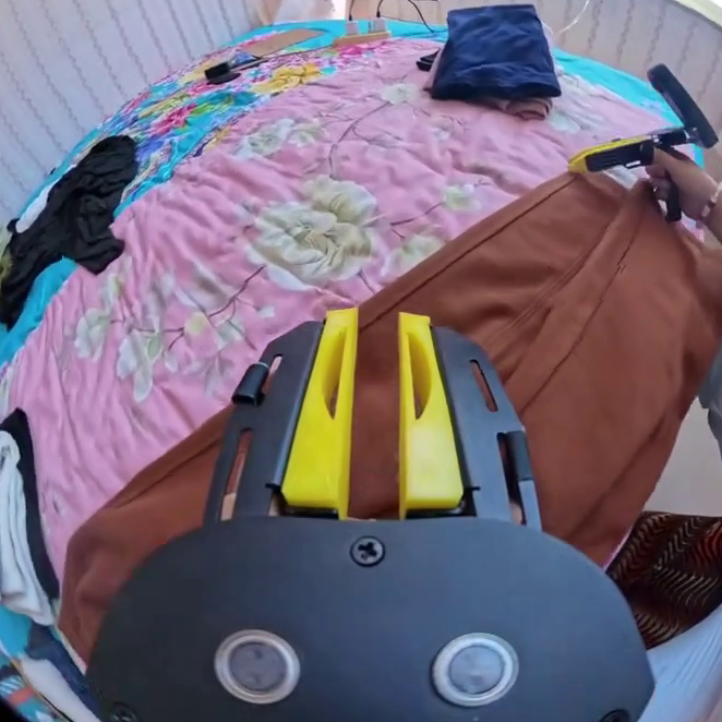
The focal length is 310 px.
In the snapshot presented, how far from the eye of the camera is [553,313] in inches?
9.53

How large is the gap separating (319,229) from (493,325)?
0.24 m

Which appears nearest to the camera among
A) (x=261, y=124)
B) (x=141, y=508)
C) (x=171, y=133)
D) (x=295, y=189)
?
(x=141, y=508)

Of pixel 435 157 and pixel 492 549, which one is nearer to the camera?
pixel 492 549

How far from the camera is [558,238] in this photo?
27.8cm

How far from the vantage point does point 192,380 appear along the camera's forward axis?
1.044ft

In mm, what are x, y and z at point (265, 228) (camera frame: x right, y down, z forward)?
(-130, -172, 374)

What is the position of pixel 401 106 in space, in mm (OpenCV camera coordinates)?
(69, -456, 428)

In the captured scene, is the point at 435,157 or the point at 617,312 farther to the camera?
the point at 435,157

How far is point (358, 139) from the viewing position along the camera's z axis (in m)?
0.41

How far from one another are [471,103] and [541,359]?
0.51m

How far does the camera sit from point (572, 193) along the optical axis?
0.964 feet

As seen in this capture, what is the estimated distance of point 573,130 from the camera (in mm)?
349

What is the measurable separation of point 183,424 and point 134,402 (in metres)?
0.09

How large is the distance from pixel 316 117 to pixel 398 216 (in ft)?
1.05

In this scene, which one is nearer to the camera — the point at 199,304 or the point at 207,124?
the point at 199,304

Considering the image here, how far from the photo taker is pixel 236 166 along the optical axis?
0.43 m

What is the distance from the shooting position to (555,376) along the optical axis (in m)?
0.22

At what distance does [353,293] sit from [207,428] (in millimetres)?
204

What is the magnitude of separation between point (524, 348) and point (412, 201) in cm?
22.5

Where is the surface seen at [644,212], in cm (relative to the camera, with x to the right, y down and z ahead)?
(36.7, -17.6, 25.7)

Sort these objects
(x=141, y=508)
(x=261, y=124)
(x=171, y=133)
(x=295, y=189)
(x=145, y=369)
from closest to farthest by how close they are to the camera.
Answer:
(x=141, y=508)
(x=145, y=369)
(x=295, y=189)
(x=261, y=124)
(x=171, y=133)

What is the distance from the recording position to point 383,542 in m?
0.05
